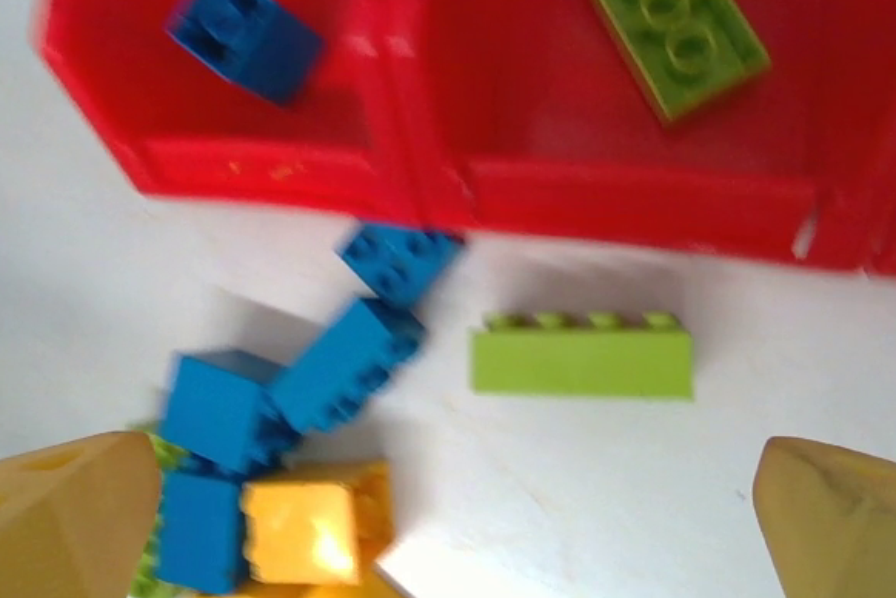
* **hand-frame displacement to the blue lego @ (233,28):** 79 mm left, 46 mm up, 155 mm forward.
* **fingertip move to the orange lego @ (319,518):** 44 mm left, 94 mm down, 66 mm forward.
